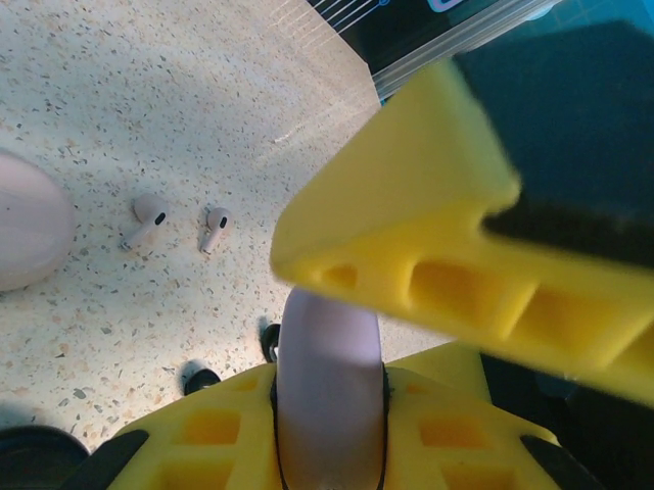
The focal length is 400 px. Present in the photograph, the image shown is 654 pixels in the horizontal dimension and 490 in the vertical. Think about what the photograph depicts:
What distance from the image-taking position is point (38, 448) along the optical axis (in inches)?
4.68

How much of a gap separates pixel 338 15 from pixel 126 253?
562 mm

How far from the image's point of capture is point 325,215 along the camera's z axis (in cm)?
5.5

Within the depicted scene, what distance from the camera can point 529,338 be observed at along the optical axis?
0.157ft

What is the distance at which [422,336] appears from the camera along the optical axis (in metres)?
0.49

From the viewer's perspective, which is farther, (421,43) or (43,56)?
(421,43)

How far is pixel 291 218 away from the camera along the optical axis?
6.2 centimetres

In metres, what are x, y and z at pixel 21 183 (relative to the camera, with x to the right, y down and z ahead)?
(-0.108, -0.022, 0.139)

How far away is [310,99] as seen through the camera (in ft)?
1.46

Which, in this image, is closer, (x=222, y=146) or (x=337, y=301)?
(x=337, y=301)

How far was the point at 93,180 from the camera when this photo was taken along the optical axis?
0.18m

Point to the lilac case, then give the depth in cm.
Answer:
(329, 357), 6.8 cm

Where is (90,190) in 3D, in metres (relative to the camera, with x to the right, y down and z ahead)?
(-0.109, -0.025, 0.182)

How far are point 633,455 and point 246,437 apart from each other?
0.09 metres

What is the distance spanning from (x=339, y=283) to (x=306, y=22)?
55.8 cm

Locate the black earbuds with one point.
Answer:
(201,381)

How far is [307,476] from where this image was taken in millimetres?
66

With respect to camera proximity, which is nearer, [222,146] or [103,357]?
[103,357]

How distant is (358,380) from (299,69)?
1.456 ft
